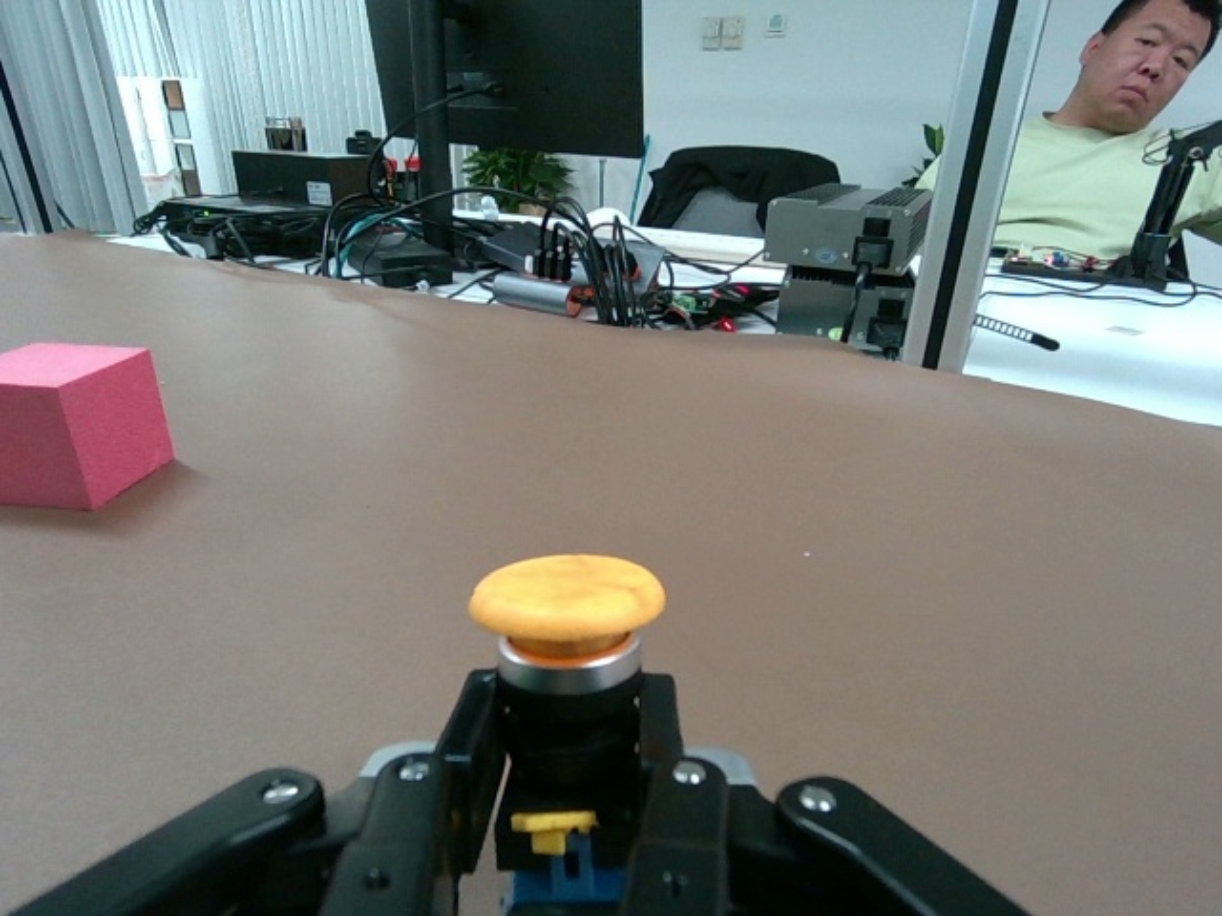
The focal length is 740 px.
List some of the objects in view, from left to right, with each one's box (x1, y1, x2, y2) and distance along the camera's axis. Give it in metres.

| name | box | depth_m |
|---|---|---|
| pink foam block | [0, 344, 174, 510] | 0.318 |
| black monitor | [367, 0, 643, 252] | 0.881 |
| gray office chair | [638, 147, 840, 239] | 2.016 |
| gray metal box | [764, 185, 932, 277] | 0.622 |
| gray metal box | [777, 267, 913, 353] | 0.645 |

